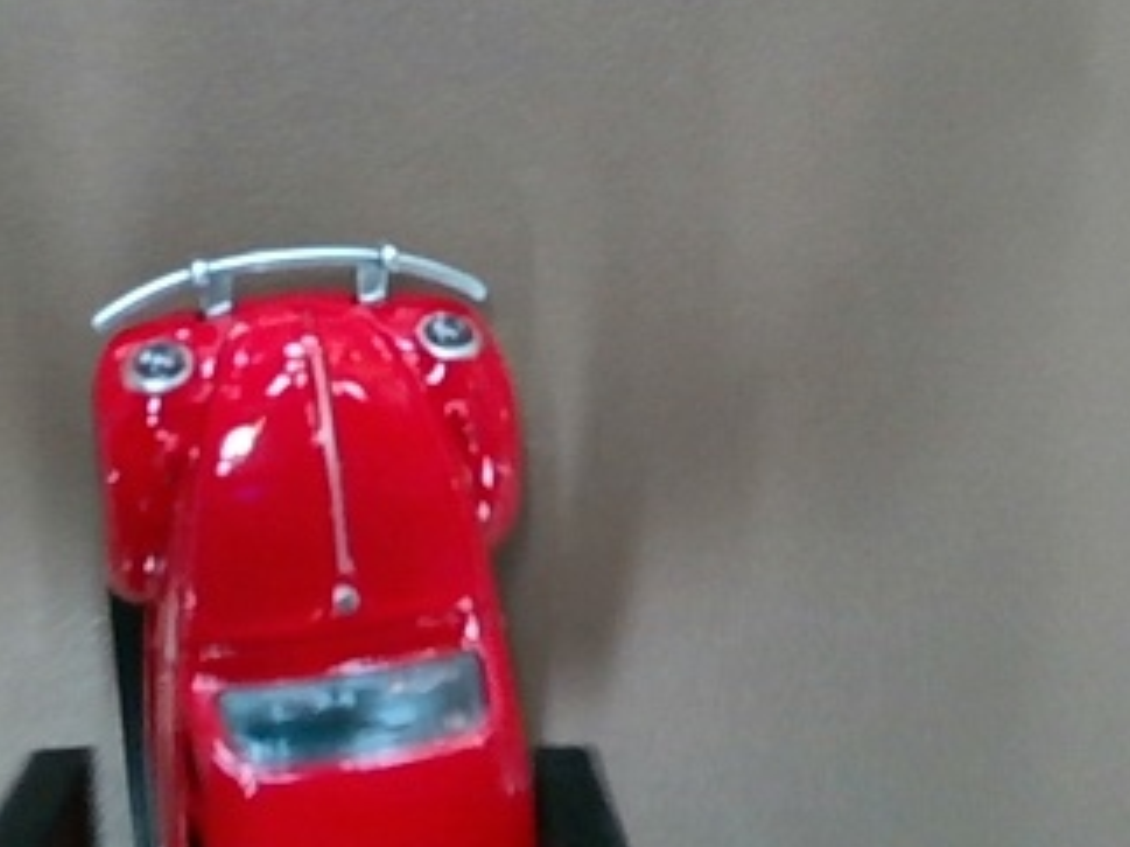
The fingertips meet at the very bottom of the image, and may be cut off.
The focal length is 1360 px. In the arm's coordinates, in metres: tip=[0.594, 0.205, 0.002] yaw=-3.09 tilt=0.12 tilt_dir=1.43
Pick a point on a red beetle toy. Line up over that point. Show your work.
Red beetle toy: pixel (306, 446)
Going straight down, the gripper lands at: (314, 815)
Offset right in the image ≈ 0.002 m
Offset up in the image ≈ 0.051 m
Image right, in the arm's axes = (cos(yaw), sin(yaw)) = (cos(-3.09), sin(-3.09)) = (-0.999, -0.052)
Image up, in the arm's axes = (-sin(yaw), cos(yaw)) = (0.052, -0.999)
Move = offset right * image right + offset up * image up = 0.002 * (-0.999, -0.052) + 0.051 * (0.052, -0.999) = (0.001, -0.051) m
Goal = tip + move = (0.594, 0.205) + (0.001, -0.051) = (0.595, 0.154) m
Length of the move = sqrt(0.001^2 + (-0.051)^2) = 0.051 m
Lined up before moving (within 0.02 m)? 0.051 >= 0.02, so no
